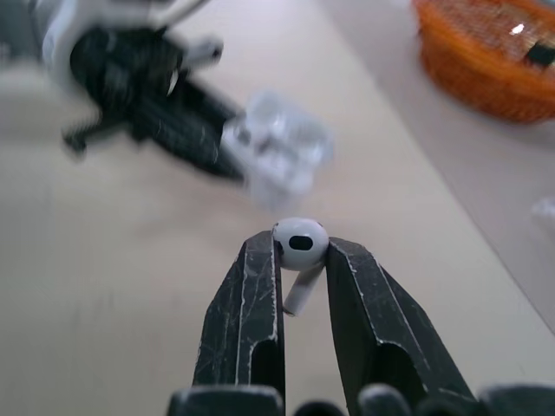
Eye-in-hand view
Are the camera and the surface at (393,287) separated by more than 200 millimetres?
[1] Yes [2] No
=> 2
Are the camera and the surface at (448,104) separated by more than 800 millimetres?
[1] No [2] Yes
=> 1
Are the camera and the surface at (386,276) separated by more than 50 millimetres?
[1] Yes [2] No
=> 1
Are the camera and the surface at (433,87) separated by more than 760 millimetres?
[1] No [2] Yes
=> 1
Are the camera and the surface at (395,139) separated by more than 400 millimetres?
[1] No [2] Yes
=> 1
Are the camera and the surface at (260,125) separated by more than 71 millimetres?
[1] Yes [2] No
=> 1
